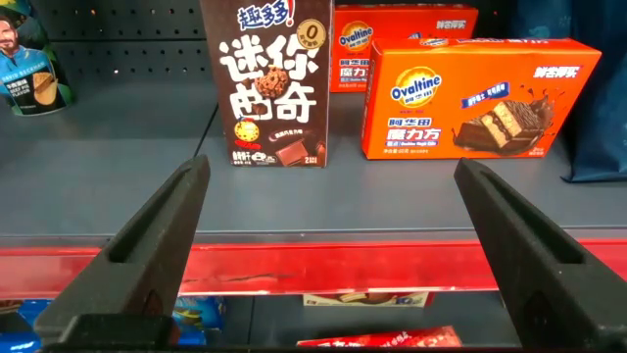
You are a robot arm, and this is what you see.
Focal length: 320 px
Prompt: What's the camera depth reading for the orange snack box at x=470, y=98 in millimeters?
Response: 261mm

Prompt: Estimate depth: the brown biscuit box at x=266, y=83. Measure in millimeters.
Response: 243mm

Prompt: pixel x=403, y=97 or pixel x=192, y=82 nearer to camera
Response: pixel x=403, y=97

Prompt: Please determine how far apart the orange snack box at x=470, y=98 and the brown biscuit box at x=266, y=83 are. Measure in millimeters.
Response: 165mm

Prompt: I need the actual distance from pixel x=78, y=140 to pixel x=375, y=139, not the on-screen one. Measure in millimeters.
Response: 314mm

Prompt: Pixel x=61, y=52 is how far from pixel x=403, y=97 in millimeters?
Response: 474mm

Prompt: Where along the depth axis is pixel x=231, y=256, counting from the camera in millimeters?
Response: 229mm

